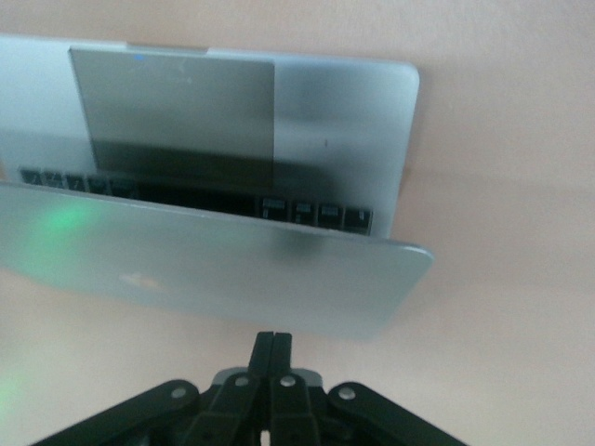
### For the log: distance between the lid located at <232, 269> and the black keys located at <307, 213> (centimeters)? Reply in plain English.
6.4 cm

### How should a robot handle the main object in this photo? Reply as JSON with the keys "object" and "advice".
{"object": "laptop", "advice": "Move the lid slowly and gently so the hinge isn't strained, and avoid pressing hard on the screen or keys."}

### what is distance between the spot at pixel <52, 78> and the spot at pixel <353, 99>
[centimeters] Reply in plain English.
Best guess: 20.1 cm.

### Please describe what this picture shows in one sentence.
A silver laptop with its lid partly open sits on a pale surface, with a black gripper at the bottom edge of the view.

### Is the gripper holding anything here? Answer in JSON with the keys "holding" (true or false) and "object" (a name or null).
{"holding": false, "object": null}

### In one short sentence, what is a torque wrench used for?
It tightens a bolt or nut to a set amount of turning force.

